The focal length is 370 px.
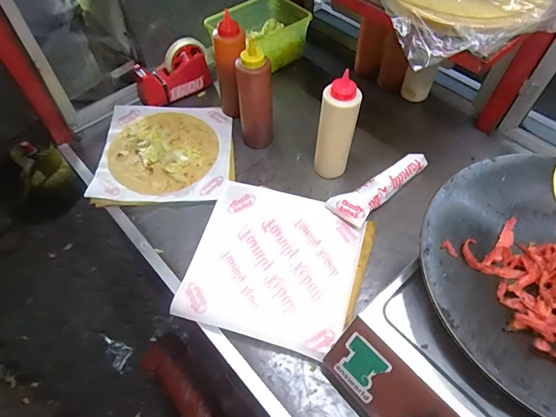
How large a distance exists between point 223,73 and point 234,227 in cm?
32.2

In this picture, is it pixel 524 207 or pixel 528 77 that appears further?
pixel 528 77

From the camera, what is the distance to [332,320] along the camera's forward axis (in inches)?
21.38

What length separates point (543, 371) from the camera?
36.5cm

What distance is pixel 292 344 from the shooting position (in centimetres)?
52.5

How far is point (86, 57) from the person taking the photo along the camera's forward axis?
2.02 metres

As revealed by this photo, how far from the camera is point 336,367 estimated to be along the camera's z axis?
46.7 cm

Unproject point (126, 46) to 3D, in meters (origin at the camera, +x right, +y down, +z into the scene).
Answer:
(-0.982, -1.047, 2.403)

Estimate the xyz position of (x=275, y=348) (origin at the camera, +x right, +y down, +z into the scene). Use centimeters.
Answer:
(-0.3, 19.9, 52.7)

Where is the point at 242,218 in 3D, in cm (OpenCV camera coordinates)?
(-6.3, 1.7, 65.3)

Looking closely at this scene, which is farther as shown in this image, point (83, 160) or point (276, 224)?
point (83, 160)

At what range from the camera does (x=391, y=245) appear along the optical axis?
2.067ft

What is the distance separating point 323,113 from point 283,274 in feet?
0.87

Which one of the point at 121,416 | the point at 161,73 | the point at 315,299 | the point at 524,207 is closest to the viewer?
the point at 524,207

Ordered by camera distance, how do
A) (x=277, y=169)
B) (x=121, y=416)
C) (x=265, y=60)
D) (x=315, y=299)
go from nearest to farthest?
(x=315, y=299)
(x=265, y=60)
(x=277, y=169)
(x=121, y=416)

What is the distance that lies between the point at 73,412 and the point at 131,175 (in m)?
1.22

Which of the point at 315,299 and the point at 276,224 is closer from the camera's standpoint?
the point at 315,299

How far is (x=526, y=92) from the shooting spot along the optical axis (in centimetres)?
69.2

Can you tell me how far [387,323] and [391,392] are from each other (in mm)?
81

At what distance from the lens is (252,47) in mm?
609

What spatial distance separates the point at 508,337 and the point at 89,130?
0.83m

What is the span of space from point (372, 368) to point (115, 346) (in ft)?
4.75

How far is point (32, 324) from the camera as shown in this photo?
5.565 feet
